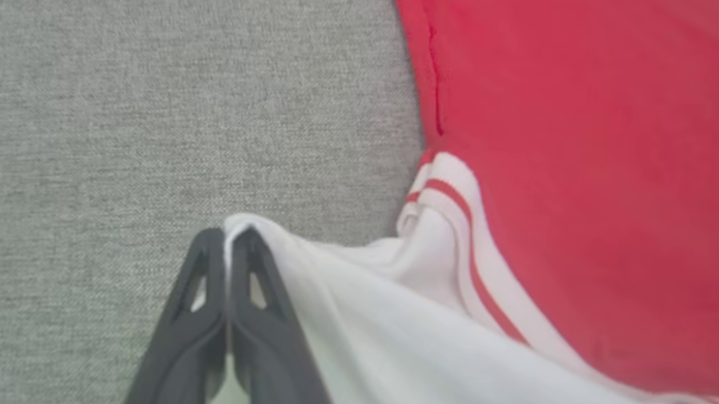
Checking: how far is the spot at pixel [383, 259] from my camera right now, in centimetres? 14 cm
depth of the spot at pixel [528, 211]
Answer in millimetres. 161 mm
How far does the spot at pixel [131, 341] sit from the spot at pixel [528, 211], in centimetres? 12 cm
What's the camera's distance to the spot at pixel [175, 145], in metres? 0.14 m
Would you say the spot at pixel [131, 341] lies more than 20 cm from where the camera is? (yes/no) no
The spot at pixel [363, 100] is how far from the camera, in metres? 0.16 m
